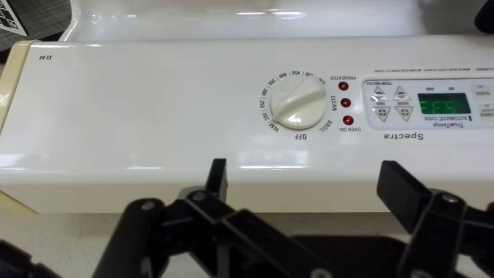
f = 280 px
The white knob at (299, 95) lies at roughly 25 centimeters from the camera.
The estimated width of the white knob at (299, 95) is 5 centimeters.
